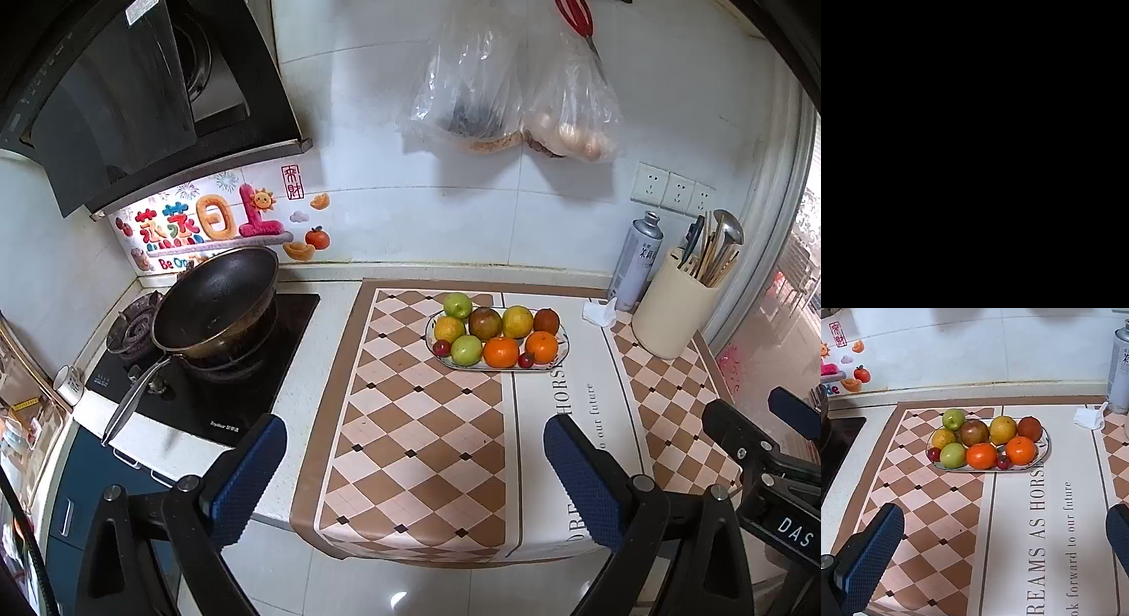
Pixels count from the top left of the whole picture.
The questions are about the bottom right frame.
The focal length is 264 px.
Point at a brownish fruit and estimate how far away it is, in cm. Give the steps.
Position in the image: (975, 432)
Edge pixels: (959, 435), (987, 429)
Size in the image = sqrt((987 - 959)^2 + (435 - 429)^2) = 29 px
True size ≈ 6.5 cm
Depth = focal length * true size / size in the image = 264 * 6.5 / 29 = 59.2 cm
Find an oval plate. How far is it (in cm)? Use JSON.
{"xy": [1045, 447], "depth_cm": 56.7}
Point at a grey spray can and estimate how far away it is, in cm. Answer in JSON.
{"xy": [1125, 365], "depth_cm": 55.6}
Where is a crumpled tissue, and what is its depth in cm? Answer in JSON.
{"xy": [1090, 418], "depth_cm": 63.6}
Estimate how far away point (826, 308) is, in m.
0.464
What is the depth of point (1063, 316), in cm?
57.1
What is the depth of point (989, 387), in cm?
72.5
